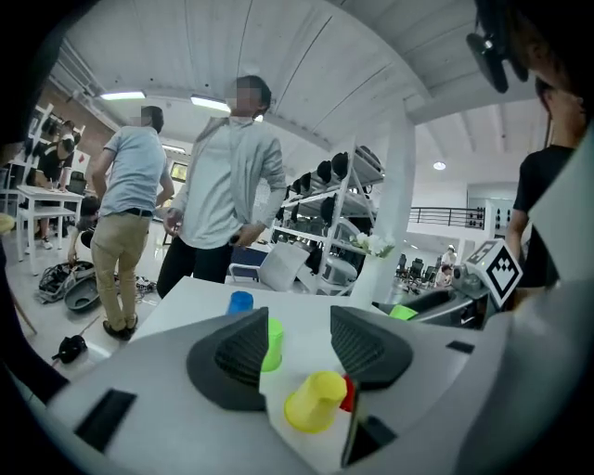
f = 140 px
Q1. How do the surface at 184,322 and the surface at 328,128 compare, which is closer to the camera?
A1. The surface at 184,322.

Q2. What's the distance from my viewpoint to the surface at 218,314?
A2. About 28.9 cm.

Q3. please estimate depth for the surface at 207,330
A3. About 6.5 cm.

Q4. How far is the surface at 257,250 to the surface at 328,128?
A4. About 231.6 cm.

